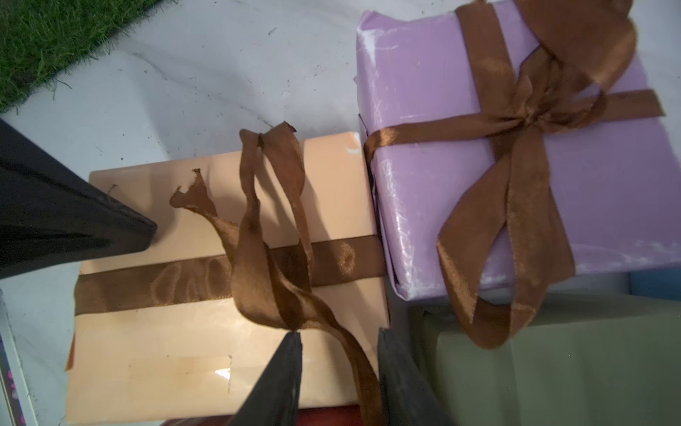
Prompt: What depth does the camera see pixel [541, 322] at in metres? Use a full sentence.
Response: From the lens, pixel [541, 322] is about 0.112m away.

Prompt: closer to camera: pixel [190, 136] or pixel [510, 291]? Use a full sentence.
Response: Of pixel [190, 136] and pixel [510, 291], nearest the camera position is pixel [510, 291].

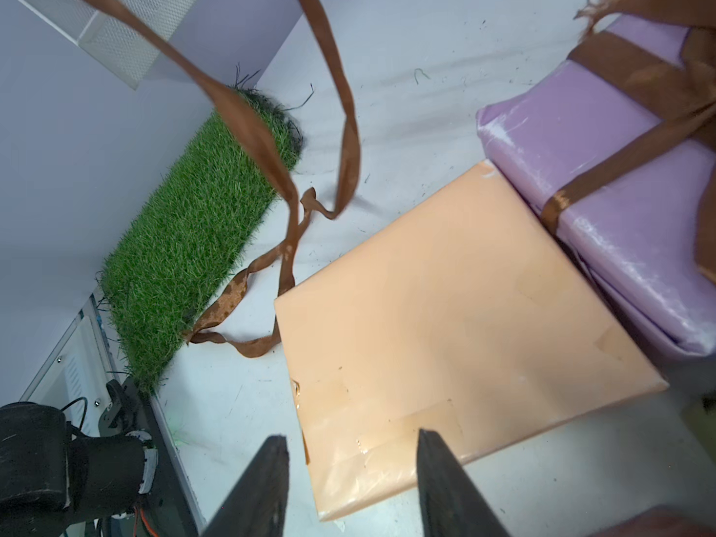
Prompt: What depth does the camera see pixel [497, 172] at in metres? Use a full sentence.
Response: From the lens, pixel [497, 172] is about 0.182m away.

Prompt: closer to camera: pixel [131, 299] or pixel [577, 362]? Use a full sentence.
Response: Of pixel [131, 299] and pixel [577, 362], nearest the camera position is pixel [577, 362].

